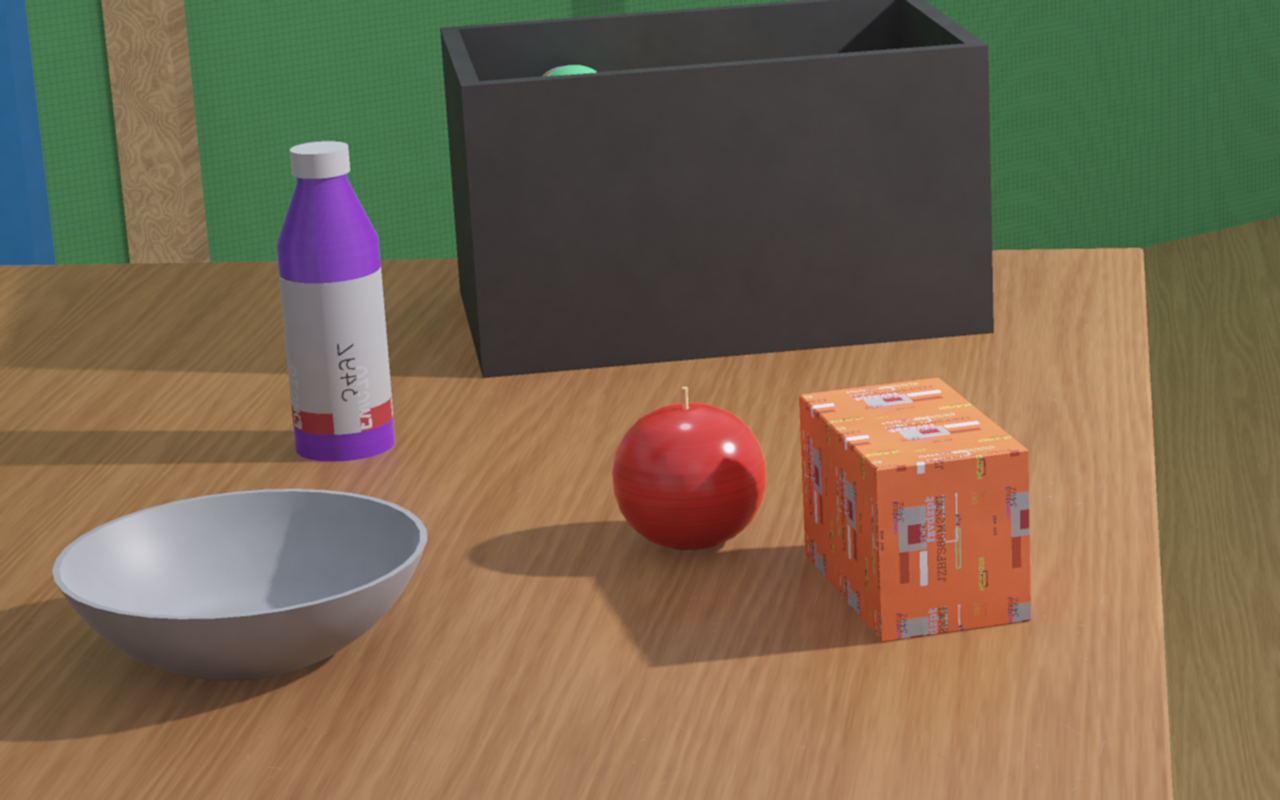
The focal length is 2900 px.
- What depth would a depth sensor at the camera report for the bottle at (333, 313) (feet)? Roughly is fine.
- 5 ft.
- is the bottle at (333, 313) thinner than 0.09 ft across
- No.
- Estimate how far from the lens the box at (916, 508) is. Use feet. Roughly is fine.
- 4 ft.
